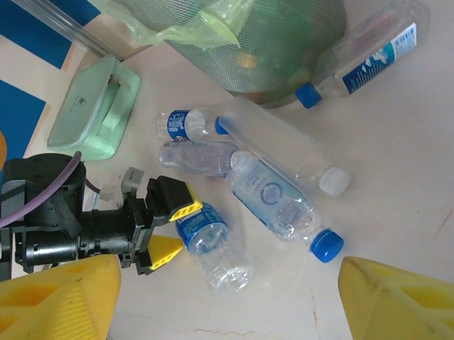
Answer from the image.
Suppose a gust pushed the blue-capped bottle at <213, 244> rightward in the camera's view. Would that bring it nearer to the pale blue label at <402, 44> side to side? yes
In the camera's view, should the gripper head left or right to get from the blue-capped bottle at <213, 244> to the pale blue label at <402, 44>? right
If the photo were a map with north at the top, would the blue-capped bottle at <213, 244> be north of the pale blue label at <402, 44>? no
